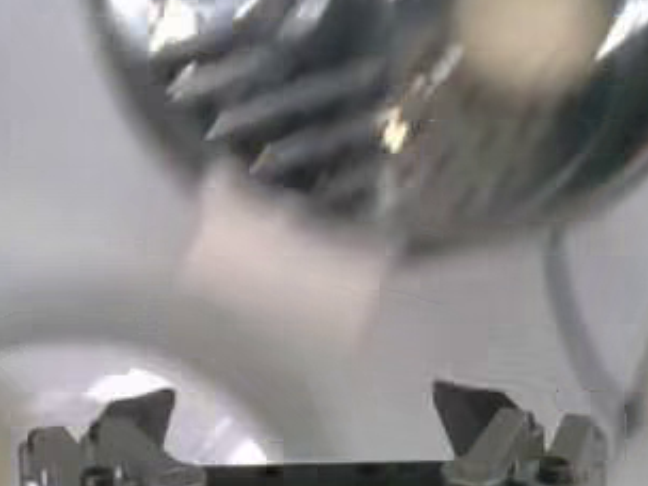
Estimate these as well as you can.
Question: distance camera the steamer at pixel (x=241, y=39)
Answer: Around 13.5 in.

Question: Give the depth of the point at (x=557, y=160) relative to the camera.
Answer: Around 13.5 in.

Question: I'd like to know the distance between the steamer at pixel (x=241, y=39) and the point at (x=646, y=442).
Answer: Around 16.2 in.

Question: What's the z-distance of the point at (x=646, y=442) from the camera?
Answer: Around 20.6 in.

Question: How much distance lies between the point at (x=348, y=295) and the point at (x=472, y=82), point to point?
Answer: Around 7.6 in.

Question: Give the depth of the point at (x=472, y=82) relative to the camera.
Answer: Around 13.7 in.

Question: What distance is the point at (x=348, y=295) from the camera at?
Answer: Around 19.4 in.

Question: Based on this photo, what's the distance between the point at (x=557, y=160) and the point at (x=565, y=205)?
Answer: Around 0.9 in.

